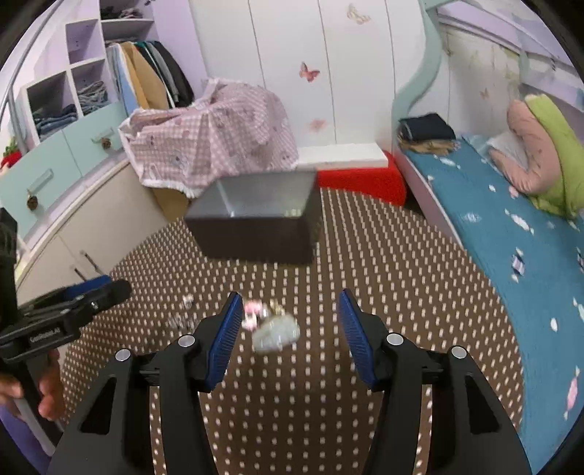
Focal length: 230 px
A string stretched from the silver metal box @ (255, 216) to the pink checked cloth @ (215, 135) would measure 59.9cm.
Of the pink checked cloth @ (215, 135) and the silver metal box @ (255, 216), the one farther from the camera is the pink checked cloth.
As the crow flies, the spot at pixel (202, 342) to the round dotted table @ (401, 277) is 19.3cm.
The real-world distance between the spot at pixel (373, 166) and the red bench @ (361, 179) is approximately 10.1cm.
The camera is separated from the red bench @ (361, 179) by 113.3cm.
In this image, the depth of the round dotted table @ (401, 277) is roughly 20.2cm.
